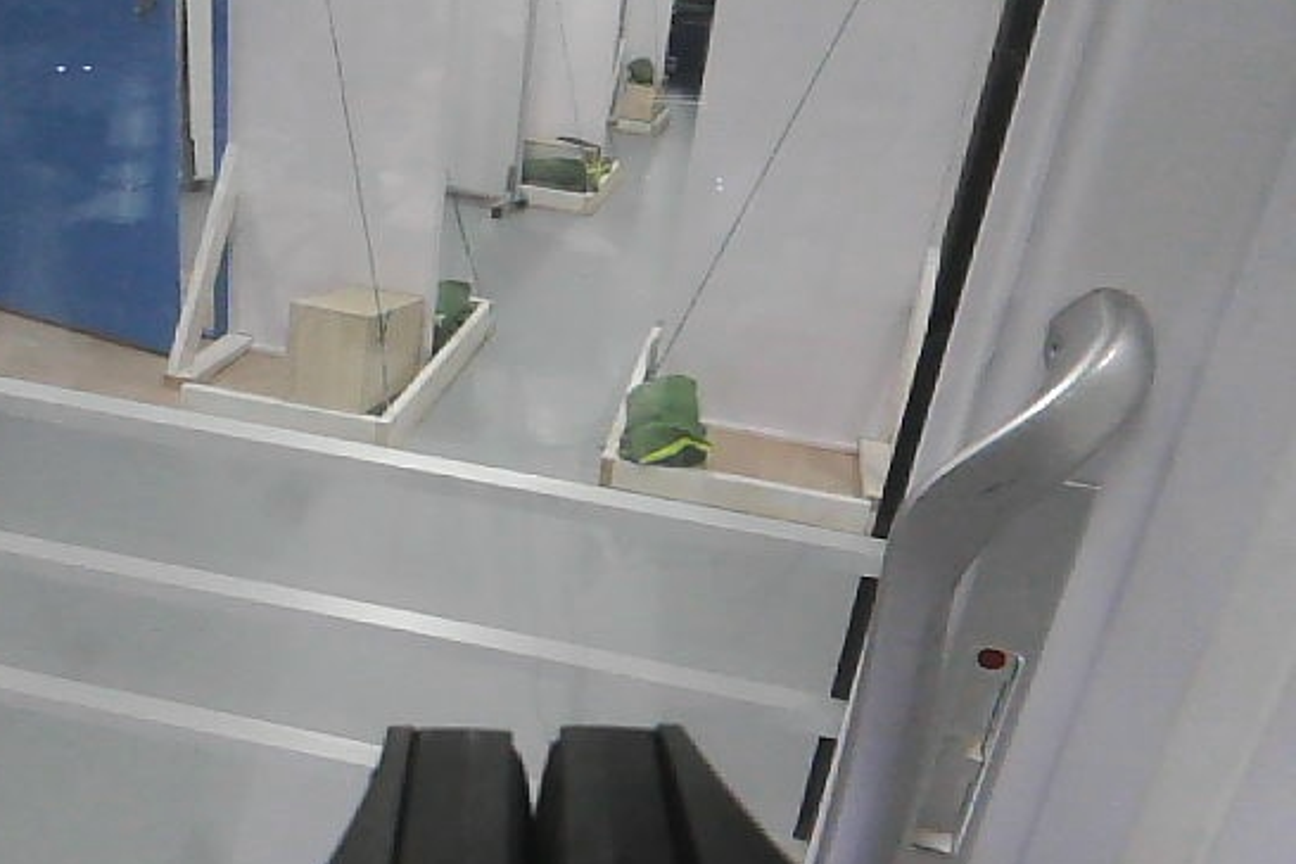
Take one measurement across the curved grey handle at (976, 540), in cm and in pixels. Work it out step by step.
Real size ≈ 20.0 cm
Edges: (816, 846), (1108, 291)
Size in the image = √((1108 - 816)² + (846 - 291)²) = 627 px
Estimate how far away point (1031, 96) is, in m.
0.34
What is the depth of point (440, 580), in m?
0.45
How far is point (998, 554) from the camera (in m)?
0.38
